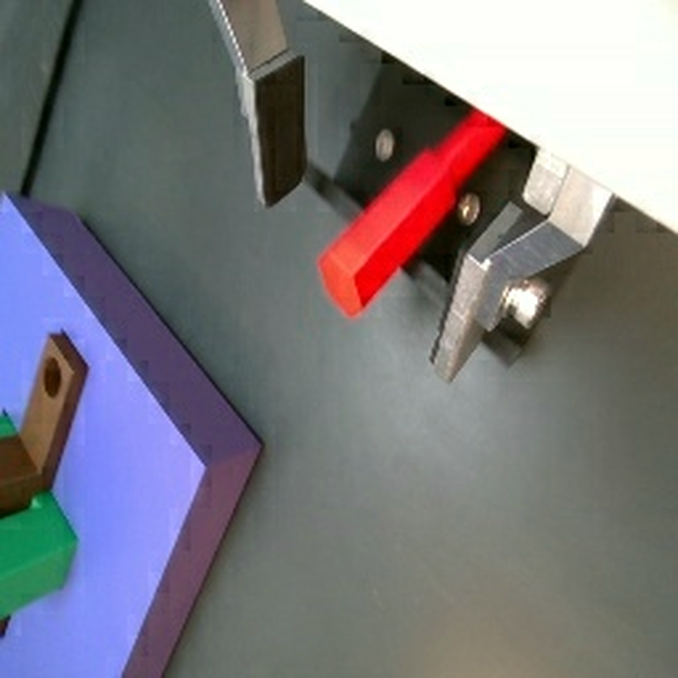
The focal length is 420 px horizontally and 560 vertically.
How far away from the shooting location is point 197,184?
0.937 ft

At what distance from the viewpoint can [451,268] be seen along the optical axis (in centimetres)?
20.5

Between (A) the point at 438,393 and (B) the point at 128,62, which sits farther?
(B) the point at 128,62

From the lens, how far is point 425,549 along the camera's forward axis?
21.9 centimetres

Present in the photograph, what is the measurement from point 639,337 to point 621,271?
0.023 m

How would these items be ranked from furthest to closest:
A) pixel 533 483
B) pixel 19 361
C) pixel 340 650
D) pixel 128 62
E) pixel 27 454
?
pixel 128 62, pixel 19 361, pixel 27 454, pixel 340 650, pixel 533 483

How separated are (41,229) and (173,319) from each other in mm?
103

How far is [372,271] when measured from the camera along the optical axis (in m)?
0.147

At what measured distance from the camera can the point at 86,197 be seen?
1.111 ft

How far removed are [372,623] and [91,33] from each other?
0.391 meters

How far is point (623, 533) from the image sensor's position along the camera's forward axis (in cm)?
18.0

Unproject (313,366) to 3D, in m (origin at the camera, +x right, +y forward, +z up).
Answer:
(-0.010, 0.247, -0.011)

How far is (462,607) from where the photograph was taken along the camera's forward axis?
210mm

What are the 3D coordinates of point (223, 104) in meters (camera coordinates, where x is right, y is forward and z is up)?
(-0.071, 0.275, 0.119)

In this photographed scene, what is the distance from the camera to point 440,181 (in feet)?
0.525

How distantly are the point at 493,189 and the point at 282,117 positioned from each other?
4.08 inches

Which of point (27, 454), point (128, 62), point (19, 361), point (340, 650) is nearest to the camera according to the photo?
point (340, 650)

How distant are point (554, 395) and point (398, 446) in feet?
0.258

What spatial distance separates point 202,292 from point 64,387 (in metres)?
0.094

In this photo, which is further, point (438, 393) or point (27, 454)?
point (27, 454)

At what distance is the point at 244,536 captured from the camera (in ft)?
0.886

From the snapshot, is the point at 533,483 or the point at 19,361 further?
the point at 19,361

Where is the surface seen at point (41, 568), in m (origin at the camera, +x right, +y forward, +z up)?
(-0.173, 0.245, -0.101)
